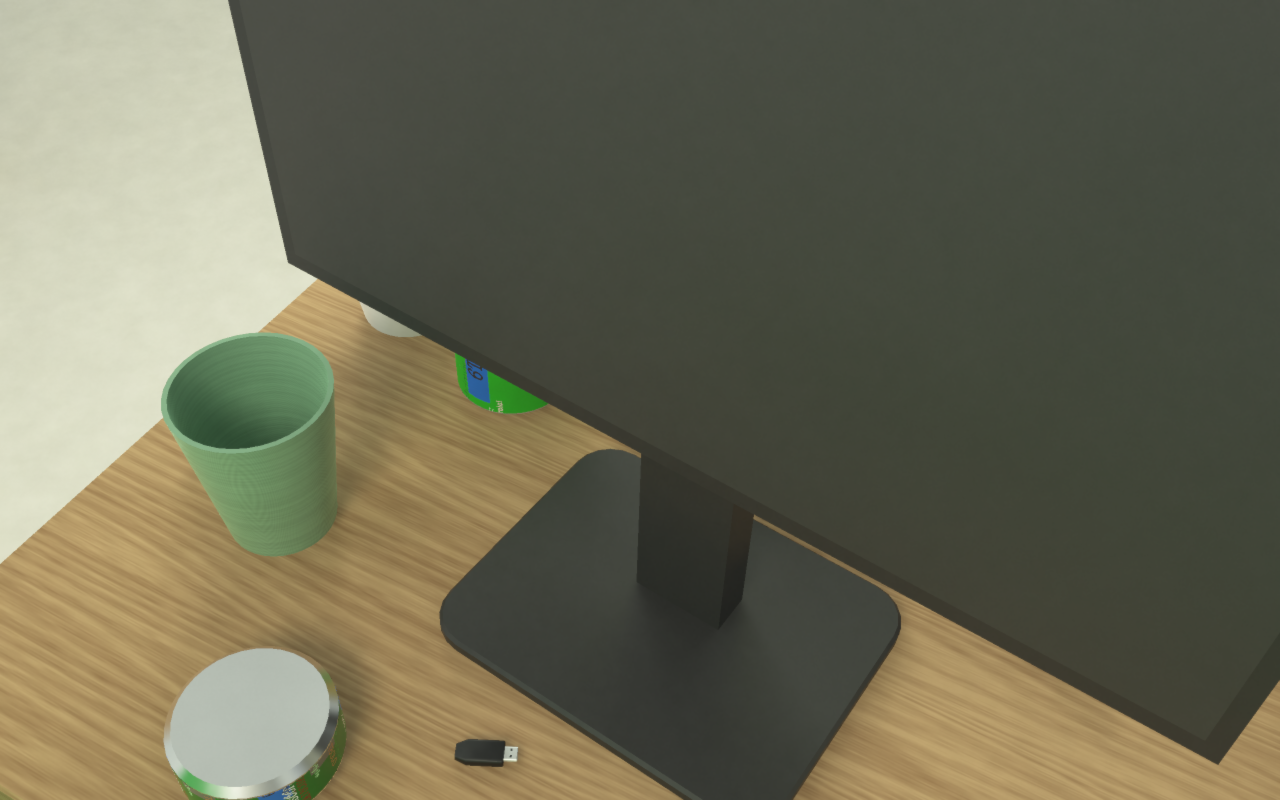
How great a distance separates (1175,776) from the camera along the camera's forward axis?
2.161 ft

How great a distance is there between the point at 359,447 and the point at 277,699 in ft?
0.67

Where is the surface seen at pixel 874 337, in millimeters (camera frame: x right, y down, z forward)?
(89, -24, 486)

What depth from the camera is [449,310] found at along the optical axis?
2.130 feet

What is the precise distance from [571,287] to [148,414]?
5.245 feet

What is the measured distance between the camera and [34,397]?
2.01 m

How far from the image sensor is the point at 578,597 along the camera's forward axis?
2.345 ft

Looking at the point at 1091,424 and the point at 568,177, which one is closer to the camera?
the point at 1091,424

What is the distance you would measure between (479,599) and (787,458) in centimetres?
23.3

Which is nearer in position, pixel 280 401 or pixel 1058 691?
pixel 1058 691

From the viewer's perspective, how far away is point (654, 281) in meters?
0.54

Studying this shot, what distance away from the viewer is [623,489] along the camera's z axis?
77.0cm

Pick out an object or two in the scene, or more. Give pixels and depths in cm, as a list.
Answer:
- can (256, 728): 62.6 cm
- monitor (826, 337): 50.2 cm

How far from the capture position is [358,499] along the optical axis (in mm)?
772

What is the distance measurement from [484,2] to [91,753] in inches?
16.94

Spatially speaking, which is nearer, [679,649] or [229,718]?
[229,718]

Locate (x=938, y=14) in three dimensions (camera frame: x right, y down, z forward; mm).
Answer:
(91, -118, 390)

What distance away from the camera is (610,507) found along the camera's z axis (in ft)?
2.49
